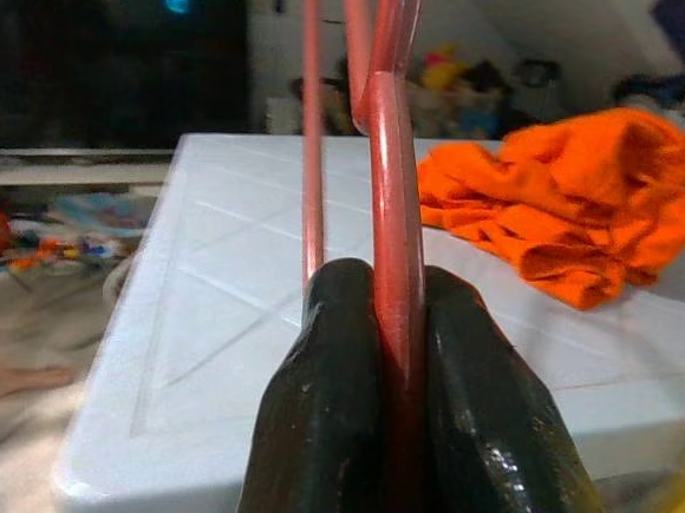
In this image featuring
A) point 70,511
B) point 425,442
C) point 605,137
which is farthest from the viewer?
point 605,137

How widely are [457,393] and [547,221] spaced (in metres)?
0.39

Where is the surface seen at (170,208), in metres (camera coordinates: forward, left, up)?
(0.515, 0.182, 0.051)

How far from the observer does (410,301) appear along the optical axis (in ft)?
0.24

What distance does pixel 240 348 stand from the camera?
292 millimetres

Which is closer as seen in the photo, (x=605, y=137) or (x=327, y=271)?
(x=327, y=271)

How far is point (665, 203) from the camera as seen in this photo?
376mm

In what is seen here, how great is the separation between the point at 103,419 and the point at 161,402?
0.086ft

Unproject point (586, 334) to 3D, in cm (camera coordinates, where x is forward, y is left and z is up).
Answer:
(33.5, -17.4, -5.6)

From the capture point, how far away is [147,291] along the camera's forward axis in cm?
34.8

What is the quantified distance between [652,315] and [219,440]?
0.34 metres

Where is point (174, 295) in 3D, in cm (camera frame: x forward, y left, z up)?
(34.5, 11.9, -2.8)

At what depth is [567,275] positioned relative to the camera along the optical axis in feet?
1.26

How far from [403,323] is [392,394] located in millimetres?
10

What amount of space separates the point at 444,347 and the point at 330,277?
0.02m

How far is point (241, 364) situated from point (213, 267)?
0.14 metres

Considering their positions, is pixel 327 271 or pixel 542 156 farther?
pixel 542 156

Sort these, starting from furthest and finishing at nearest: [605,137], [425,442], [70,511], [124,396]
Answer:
[605,137]
[124,396]
[70,511]
[425,442]

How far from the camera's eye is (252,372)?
272mm

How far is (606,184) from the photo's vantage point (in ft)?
1.26

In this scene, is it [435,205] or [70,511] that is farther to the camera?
[435,205]

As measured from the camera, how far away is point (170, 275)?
1.227 feet

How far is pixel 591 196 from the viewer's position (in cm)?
39.0
